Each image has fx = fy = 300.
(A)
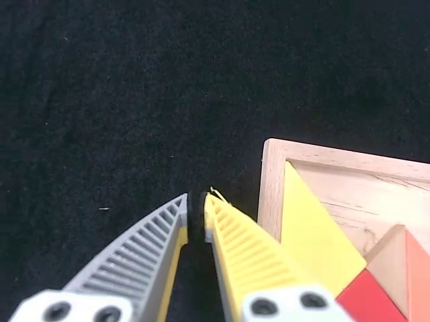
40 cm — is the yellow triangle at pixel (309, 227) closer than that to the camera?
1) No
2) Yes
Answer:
2
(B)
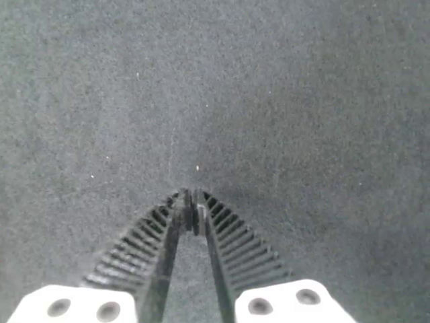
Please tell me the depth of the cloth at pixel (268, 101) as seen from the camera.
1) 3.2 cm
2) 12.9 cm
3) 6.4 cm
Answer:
2
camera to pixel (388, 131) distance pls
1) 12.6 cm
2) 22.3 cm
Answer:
1
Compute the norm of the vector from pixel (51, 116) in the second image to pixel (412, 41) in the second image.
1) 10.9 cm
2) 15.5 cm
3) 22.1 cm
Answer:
2
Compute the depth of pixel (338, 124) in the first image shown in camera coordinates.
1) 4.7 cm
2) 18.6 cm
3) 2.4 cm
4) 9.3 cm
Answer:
2
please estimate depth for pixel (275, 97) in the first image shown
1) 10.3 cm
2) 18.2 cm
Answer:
2
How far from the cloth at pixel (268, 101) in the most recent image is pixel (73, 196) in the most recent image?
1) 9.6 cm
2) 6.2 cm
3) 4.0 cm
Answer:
1
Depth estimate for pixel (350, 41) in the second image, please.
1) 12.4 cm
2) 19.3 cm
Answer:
1
